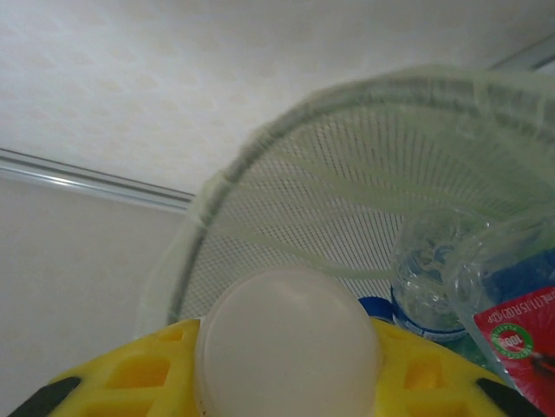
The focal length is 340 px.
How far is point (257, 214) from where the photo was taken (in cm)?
20.3

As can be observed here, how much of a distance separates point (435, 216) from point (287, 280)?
0.147 metres

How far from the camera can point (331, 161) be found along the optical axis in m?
0.163

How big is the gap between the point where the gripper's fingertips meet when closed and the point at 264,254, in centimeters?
13.3

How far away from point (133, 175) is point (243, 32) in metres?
0.437

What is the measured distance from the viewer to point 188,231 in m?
0.210

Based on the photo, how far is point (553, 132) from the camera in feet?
0.212

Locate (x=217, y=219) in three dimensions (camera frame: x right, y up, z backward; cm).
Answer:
(-3.6, -0.5, -20.3)

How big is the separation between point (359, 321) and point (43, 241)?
693 mm

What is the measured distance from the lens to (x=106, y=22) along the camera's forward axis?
0.323m

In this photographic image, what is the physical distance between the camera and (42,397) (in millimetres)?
55

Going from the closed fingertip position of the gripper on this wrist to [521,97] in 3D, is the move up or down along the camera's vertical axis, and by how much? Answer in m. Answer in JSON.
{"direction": "up", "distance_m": 0.059}

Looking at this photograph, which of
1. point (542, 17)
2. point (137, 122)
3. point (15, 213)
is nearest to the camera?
point (542, 17)

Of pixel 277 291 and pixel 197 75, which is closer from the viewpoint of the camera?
pixel 277 291

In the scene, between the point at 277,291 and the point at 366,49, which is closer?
the point at 277,291

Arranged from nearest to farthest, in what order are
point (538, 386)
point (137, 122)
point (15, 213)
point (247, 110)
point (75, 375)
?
point (75, 375)
point (538, 386)
point (247, 110)
point (137, 122)
point (15, 213)

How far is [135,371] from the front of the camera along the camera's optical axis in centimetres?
6.6

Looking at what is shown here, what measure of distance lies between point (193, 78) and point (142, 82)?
6.4 cm

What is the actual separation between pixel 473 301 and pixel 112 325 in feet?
2.143

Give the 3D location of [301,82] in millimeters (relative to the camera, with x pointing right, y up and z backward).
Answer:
(29, 153, -404)

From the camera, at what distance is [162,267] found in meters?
0.217

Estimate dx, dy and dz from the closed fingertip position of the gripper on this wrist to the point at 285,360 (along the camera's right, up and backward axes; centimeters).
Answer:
(0.1, 0.7, 2.6)

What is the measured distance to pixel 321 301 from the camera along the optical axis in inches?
2.88

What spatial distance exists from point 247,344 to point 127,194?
70.0cm

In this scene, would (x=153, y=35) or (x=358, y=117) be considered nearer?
(x=358, y=117)

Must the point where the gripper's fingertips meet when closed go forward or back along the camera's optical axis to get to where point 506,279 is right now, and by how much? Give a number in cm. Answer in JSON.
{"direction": "forward", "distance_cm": 3.8}

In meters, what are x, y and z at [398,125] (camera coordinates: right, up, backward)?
(0.041, 0.029, -0.116)
